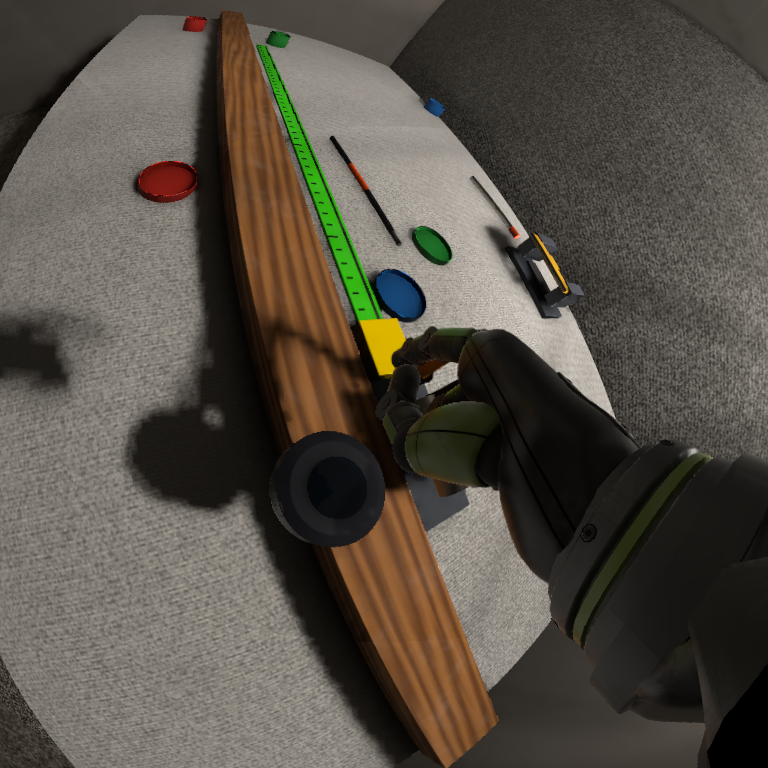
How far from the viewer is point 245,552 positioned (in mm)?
306

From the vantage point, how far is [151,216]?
14.50 inches

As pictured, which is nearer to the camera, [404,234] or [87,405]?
[87,405]

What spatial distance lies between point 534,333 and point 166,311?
84.2 centimetres

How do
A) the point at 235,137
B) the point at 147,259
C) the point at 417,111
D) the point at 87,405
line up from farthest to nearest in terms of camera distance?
the point at 417,111 → the point at 235,137 → the point at 147,259 → the point at 87,405

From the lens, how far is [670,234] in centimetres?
88.5

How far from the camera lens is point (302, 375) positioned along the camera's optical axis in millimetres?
357

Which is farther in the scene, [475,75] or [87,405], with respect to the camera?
[475,75]

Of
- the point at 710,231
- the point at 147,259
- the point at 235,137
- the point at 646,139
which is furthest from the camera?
the point at 646,139

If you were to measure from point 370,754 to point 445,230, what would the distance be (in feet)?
3.52

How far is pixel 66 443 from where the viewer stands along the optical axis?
9.15 inches

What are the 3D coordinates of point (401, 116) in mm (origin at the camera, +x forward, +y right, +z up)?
(1030, 72, 1094)

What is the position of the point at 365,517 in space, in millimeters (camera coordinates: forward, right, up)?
(262, -16, -113)

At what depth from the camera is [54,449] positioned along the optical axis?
0.22 meters

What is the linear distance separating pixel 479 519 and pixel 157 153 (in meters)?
0.88

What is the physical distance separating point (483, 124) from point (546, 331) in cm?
145.4

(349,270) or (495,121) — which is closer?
(349,270)

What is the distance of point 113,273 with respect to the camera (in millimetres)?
316

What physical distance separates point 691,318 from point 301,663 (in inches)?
62.80

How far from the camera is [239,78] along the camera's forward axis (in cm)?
51.8

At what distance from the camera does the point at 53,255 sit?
0.866 feet

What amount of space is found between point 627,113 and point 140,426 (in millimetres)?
1939

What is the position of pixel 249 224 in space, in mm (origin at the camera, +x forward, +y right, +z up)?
(389, -185, 219)
